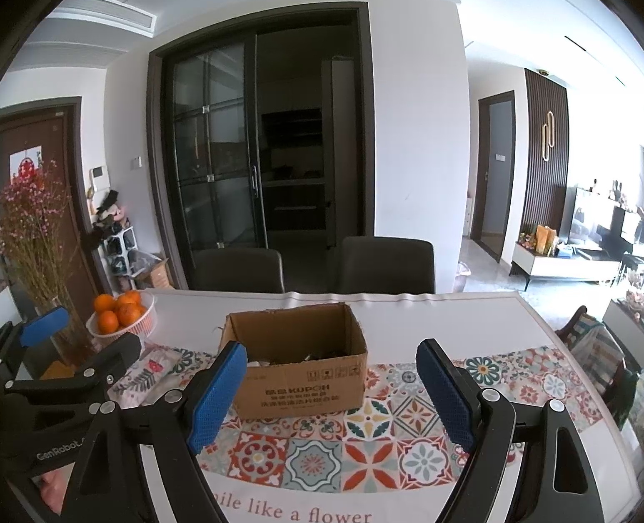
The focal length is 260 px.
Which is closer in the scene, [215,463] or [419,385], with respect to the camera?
[215,463]

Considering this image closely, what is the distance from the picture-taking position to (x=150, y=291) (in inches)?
33.80

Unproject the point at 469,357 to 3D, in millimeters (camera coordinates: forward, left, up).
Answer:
(506, -350, -224)

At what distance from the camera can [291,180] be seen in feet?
10.99

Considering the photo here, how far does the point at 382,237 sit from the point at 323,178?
2.57 m

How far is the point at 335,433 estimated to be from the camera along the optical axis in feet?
1.23

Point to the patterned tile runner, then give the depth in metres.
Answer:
(368, 445), 0.347 metres

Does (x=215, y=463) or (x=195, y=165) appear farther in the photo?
(x=195, y=165)

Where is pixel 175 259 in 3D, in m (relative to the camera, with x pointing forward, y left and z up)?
(1.835, 1.177, 0.031)

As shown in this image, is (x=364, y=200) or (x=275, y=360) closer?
(x=275, y=360)

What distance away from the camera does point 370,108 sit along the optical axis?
126.4 cm

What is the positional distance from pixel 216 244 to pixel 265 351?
155.0 centimetres

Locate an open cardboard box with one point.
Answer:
[297,362]

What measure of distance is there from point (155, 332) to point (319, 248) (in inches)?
100.42

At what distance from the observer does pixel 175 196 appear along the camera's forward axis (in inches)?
66.34

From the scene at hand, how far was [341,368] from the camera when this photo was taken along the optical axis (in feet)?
1.18

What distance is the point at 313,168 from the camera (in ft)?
11.09

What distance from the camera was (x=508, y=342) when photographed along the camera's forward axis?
1.723ft

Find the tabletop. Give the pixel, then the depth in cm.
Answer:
(452, 320), 64.2 cm

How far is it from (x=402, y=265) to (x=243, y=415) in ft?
2.45
